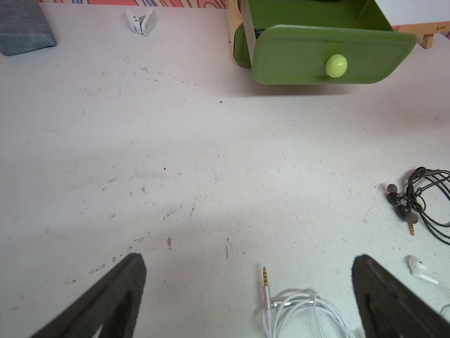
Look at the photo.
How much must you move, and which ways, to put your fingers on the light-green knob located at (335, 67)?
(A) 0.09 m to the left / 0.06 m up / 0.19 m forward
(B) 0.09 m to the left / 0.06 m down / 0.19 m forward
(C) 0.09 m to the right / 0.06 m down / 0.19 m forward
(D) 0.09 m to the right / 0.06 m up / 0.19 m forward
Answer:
D
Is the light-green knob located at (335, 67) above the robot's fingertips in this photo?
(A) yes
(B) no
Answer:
A
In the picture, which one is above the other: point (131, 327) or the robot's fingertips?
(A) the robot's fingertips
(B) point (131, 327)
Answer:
A
